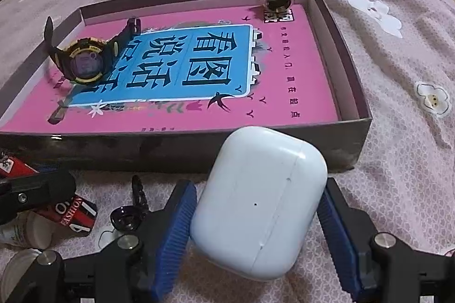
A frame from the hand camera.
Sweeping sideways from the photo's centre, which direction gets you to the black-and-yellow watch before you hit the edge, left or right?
Left
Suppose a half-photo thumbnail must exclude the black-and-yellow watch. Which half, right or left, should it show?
Right
